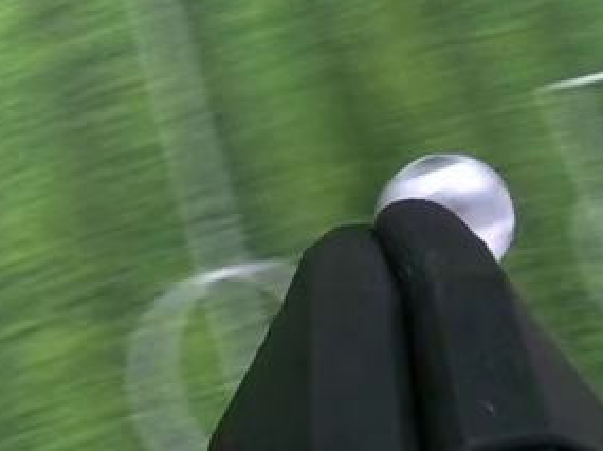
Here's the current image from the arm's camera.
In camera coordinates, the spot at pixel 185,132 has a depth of fifteen centimetres.
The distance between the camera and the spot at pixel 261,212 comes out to fifteen centimetres.
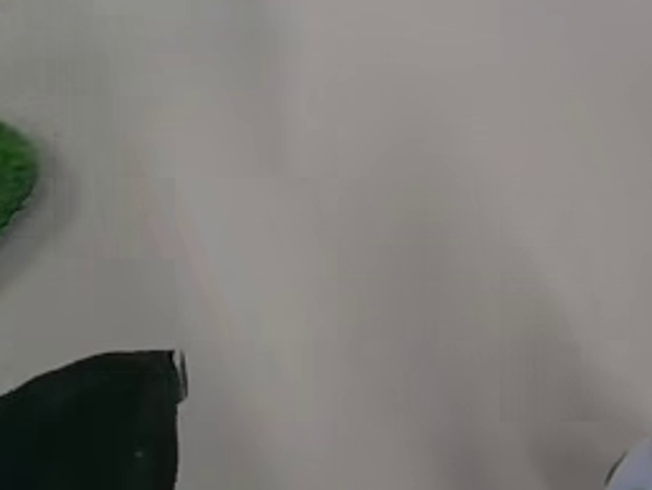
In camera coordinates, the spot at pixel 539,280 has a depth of seventeen centimetres.
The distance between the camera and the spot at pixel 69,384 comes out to nine centimetres.
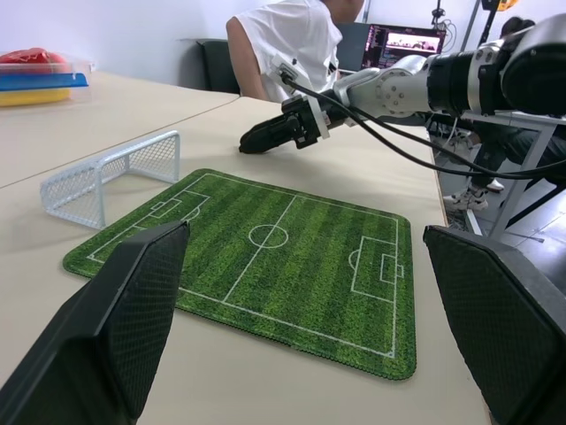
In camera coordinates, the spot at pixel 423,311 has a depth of twenty-three centimetres.
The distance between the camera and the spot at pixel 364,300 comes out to twenty-three centimetres.
